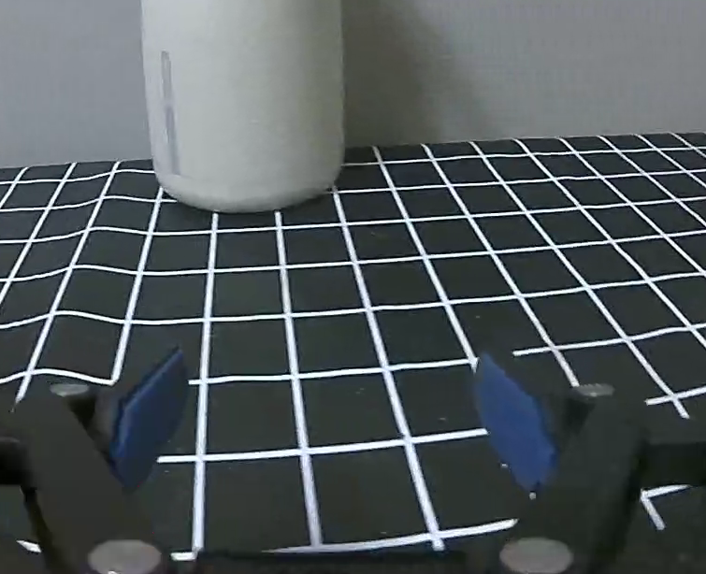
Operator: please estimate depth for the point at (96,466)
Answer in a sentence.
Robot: Measured from the camera, the point at (96,466) is 3 in away.
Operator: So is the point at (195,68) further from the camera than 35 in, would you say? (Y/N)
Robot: N.
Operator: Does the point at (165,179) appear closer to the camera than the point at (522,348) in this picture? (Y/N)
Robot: N.
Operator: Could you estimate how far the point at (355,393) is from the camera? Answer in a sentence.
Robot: The point at (355,393) is at a depth of 11 in.
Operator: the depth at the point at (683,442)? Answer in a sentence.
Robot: The scene depth at the point at (683,442) is 3 in.
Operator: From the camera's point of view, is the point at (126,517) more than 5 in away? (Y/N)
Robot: N.
